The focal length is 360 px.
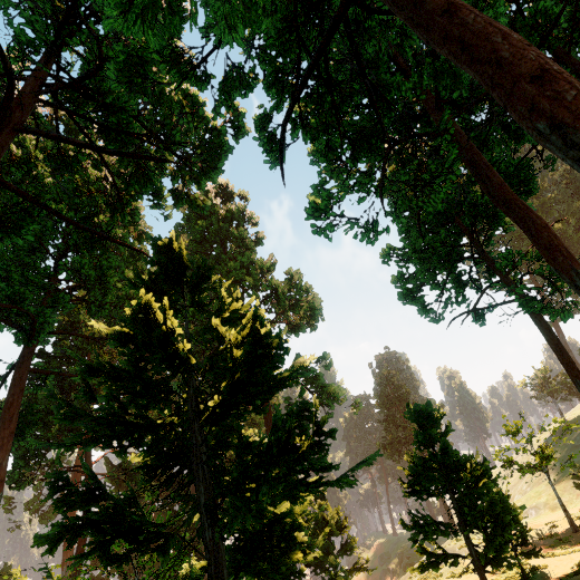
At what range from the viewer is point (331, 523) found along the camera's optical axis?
2347cm

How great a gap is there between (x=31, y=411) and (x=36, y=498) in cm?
3666

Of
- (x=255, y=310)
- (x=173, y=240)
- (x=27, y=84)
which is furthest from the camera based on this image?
(x=27, y=84)

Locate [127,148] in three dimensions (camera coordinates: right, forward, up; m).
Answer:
(-6.38, 15.09, 5.52)

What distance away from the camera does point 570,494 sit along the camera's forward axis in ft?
116

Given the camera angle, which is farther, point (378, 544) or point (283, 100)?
point (378, 544)

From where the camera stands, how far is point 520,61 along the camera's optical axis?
326 cm

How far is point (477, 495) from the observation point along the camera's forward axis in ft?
30.5

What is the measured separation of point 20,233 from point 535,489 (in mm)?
56473

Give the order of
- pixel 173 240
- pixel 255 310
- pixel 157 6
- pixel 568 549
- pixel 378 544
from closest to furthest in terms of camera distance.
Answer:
pixel 157 6 < pixel 255 310 < pixel 173 240 < pixel 568 549 < pixel 378 544

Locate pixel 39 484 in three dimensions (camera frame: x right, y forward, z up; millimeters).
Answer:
(-32013, 46252, -25239)

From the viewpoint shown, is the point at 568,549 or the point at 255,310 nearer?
the point at 255,310

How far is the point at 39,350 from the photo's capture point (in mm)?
30778

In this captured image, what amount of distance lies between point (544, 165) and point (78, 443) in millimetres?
19098

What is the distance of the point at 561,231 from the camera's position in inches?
2261

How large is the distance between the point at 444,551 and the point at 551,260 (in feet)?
28.1

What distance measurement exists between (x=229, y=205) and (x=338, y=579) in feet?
67.7

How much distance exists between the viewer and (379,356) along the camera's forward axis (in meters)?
75.9

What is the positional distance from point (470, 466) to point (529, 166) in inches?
484

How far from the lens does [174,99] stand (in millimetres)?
13333

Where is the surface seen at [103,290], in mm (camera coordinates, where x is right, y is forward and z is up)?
(-10749, 21481, -155)

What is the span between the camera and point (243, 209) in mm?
23678
